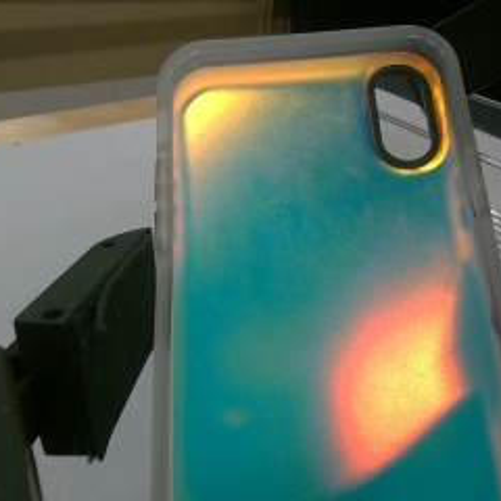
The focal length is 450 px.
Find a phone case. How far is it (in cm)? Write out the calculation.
Location: (341, 393)
Edge pixels: (156, 267), (497, 262)
Size in pixels = √((497 − 156)² + (267 − 262)²) = 341 px
Actual size ≈ 6.5 cm
Depth = focal length × actual size / size in pixels = 450 × 6.5 / 341 = 8.6 cm
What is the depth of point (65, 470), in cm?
16.0
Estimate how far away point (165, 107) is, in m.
0.098
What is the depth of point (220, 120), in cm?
9.7
